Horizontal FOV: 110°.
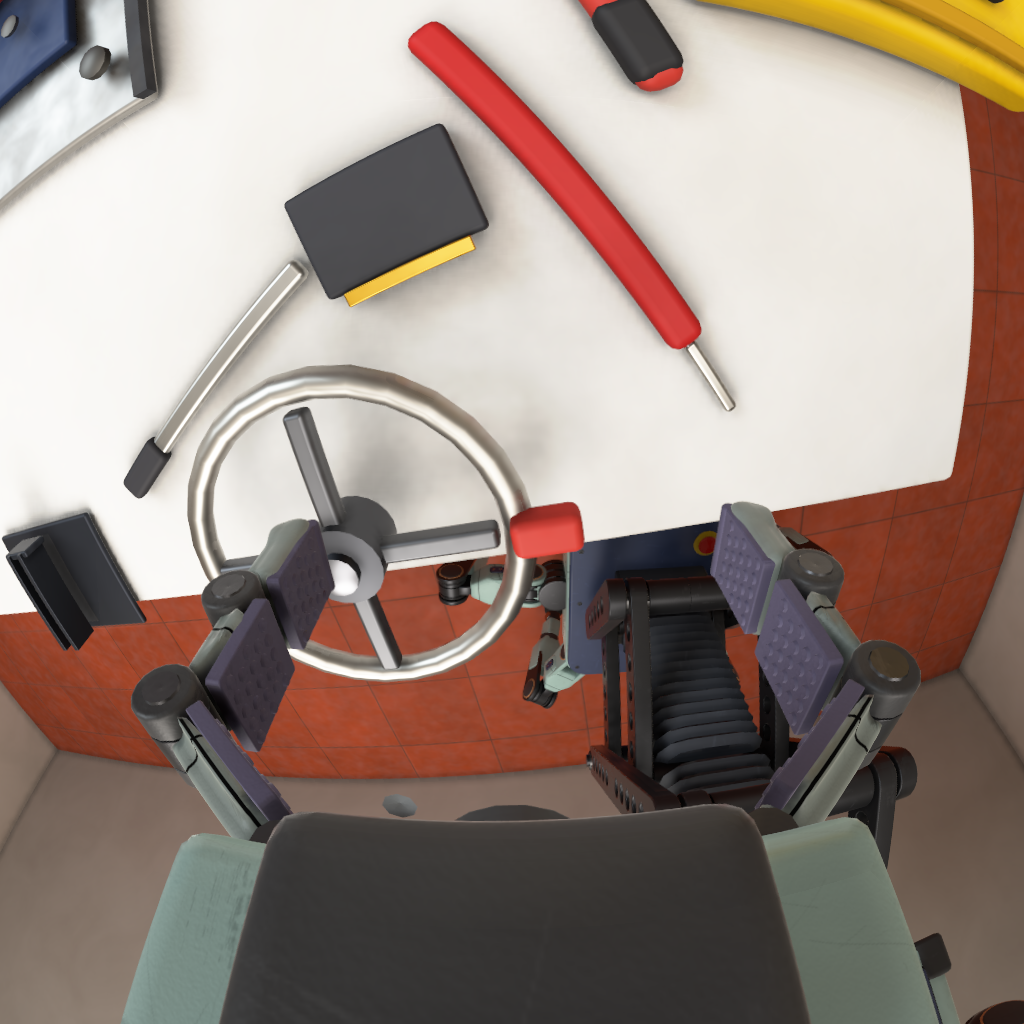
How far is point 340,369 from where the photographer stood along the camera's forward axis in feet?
0.719

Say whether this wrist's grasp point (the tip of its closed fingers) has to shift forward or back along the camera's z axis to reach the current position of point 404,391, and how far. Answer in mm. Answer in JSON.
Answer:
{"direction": "forward", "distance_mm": 82}

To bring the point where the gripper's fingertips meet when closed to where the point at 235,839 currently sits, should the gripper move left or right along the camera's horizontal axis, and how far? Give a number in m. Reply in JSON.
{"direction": "left", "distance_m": 0.033}

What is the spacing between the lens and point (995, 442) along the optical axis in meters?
1.039

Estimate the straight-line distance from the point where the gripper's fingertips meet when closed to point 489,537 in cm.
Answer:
11.2

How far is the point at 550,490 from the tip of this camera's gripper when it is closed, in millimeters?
182

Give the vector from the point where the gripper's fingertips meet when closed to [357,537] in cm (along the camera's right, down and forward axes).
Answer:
(-7.6, 0.3, 10.5)

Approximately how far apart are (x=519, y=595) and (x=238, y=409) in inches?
6.64

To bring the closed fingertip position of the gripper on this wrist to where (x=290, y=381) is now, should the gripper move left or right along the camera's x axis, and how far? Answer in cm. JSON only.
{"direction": "left", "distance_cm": 10.1}

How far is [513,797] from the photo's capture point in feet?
5.116

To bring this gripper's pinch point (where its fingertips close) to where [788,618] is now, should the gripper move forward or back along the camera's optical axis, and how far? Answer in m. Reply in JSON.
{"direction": "back", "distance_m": 0.043}

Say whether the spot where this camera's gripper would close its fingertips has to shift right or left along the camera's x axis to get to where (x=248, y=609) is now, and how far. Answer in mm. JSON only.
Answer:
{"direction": "left", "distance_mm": 58}

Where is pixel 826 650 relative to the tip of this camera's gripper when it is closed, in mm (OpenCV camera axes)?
(55, 16, -57)

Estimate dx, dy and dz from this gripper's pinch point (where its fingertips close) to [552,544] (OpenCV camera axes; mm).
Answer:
(16, 6, 104)

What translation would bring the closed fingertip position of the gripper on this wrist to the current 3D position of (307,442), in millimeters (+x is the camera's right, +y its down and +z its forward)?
(-95, -40, 87)

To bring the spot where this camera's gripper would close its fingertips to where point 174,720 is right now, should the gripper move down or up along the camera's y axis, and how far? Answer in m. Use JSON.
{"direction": "down", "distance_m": 0.028}

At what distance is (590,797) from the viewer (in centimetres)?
150.9

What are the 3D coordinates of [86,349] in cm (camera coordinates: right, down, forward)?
(-28.7, -11.0, 26.6)

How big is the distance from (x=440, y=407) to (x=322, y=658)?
17.7cm

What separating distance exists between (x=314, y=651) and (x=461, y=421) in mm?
176
